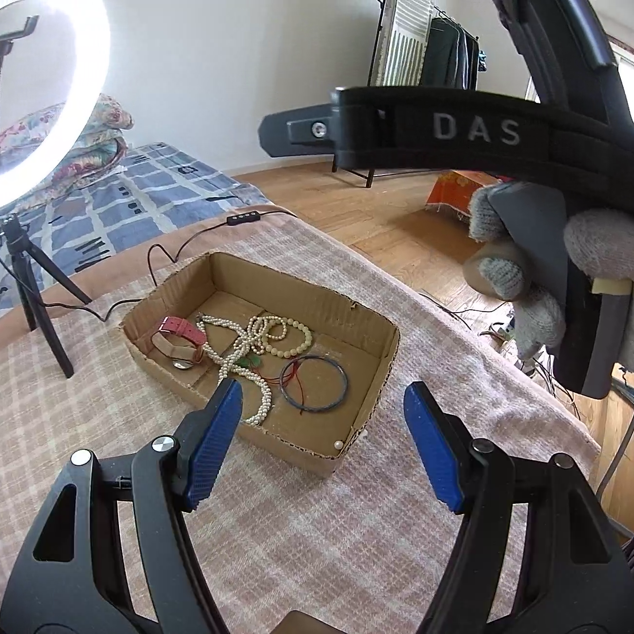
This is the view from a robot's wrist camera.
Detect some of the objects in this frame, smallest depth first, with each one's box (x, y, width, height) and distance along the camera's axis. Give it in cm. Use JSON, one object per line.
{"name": "red strap watch", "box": [152, 317, 55, 53], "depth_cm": 29.3}
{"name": "pearl necklace", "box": [197, 315, 115, 111], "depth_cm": 33.2}
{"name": "cardboard box", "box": [120, 253, 279, 224], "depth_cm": 34.0}

